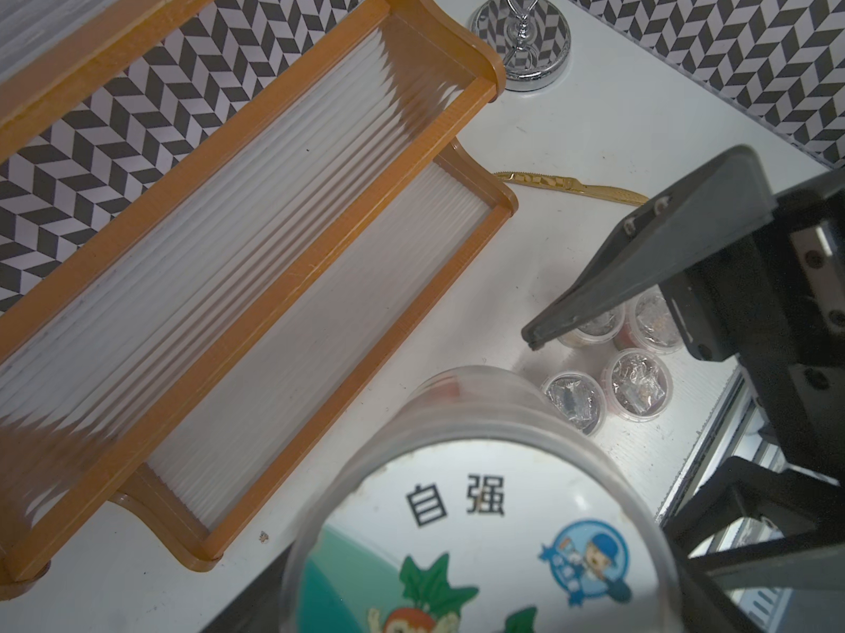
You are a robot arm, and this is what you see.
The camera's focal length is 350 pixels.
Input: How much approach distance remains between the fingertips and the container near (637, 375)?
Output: 9.6 in
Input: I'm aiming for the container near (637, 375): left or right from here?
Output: right
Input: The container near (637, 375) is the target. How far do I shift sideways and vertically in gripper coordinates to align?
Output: right 6.9 in; down 4.1 in
